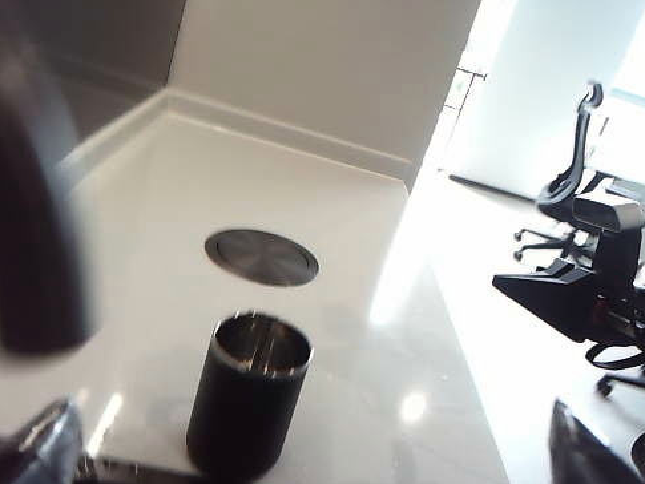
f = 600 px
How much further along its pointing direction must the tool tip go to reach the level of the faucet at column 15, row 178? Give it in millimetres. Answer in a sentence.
The gripper's remaining advance to be level with the faucet at column 15, row 178 is 55 mm.
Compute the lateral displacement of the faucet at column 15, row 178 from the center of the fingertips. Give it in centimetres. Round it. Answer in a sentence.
The off-center distance of the faucet at column 15, row 178 from the gripper centerline is 7 cm to the left.
